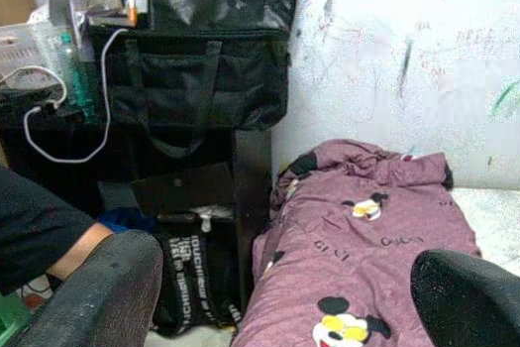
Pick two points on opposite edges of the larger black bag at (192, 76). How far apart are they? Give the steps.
Physical size ≈ 41.3 cm
Opposite edges: (107, 76), (286, 76)
Apparent size = 286 - 107 = 179 px
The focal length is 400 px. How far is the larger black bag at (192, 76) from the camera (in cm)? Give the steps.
Distance from the camera = focal length * physical size / apparent size = 400 * 41.3 / 179 = 92.3 cm
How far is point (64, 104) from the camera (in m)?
1.136
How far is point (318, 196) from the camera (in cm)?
108.0
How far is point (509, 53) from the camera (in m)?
1.078
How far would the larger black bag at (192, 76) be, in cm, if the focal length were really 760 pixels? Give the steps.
Distance from the camera = focal length * physical size / apparent size = 760 * 41.3 / 179 = 175.4 cm
